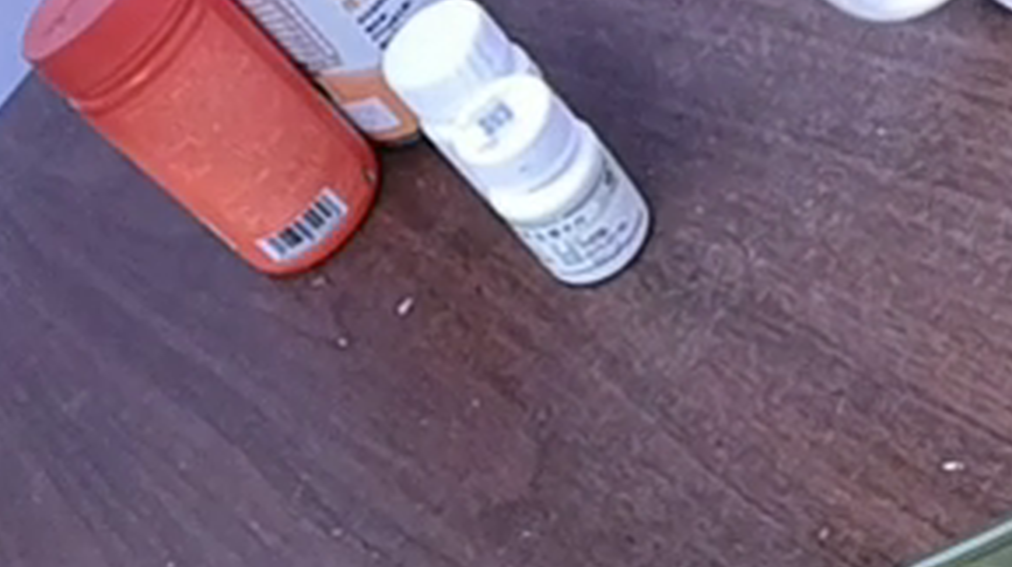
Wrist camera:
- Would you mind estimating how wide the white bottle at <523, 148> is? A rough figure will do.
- 3 cm
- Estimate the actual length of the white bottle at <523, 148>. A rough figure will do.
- 5 cm
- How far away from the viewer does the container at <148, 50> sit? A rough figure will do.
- 30 cm
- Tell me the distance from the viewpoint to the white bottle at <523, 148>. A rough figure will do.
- 26 cm
